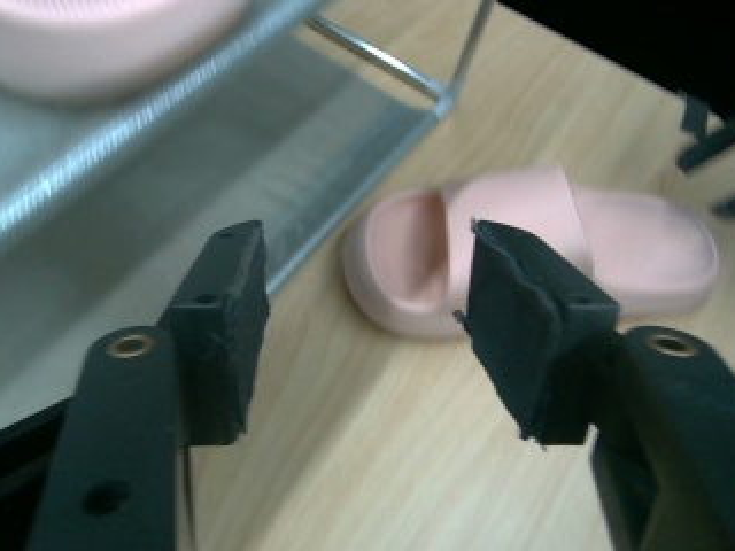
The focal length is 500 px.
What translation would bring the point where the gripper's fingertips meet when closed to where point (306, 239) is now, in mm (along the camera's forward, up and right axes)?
(234, 20, -40)

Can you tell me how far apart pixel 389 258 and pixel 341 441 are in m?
0.11

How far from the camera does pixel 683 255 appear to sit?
0.34 m

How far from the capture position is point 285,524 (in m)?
0.26

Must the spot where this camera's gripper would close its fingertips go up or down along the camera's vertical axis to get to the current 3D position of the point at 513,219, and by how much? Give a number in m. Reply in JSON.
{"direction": "up", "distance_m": 0.028}

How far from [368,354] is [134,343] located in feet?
0.80

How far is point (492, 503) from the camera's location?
0.923 ft

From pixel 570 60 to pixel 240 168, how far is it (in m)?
0.33

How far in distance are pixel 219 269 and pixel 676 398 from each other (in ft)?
0.23

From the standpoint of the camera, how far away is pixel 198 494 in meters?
0.26

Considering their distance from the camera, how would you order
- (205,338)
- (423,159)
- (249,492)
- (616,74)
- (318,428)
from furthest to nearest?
(616,74) → (423,159) → (318,428) → (249,492) → (205,338)

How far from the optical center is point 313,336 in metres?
0.31

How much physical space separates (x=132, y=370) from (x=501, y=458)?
26.8 cm

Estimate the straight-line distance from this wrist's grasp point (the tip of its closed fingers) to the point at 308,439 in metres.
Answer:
0.20

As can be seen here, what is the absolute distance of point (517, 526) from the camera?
0.28 metres

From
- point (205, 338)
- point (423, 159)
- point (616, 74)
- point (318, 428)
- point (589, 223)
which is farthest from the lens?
point (616, 74)

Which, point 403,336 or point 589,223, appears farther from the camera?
point 589,223

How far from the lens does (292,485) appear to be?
0.885 feet

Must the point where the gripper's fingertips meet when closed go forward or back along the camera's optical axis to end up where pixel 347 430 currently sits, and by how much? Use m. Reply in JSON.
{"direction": "forward", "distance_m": 0.181}

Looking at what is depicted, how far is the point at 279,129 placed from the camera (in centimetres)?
38.5

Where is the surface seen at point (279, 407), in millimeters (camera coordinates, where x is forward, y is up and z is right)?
(288, -77, -52)

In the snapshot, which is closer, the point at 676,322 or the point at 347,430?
the point at 347,430

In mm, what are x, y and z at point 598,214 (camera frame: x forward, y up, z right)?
(352, 42, 158)

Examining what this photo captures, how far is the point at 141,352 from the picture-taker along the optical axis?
7.2 centimetres

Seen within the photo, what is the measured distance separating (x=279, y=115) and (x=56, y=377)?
0.24 m

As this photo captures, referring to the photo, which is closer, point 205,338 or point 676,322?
point 205,338

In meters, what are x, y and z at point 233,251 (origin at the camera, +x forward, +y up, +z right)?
(0.096, 0.005, -0.026)
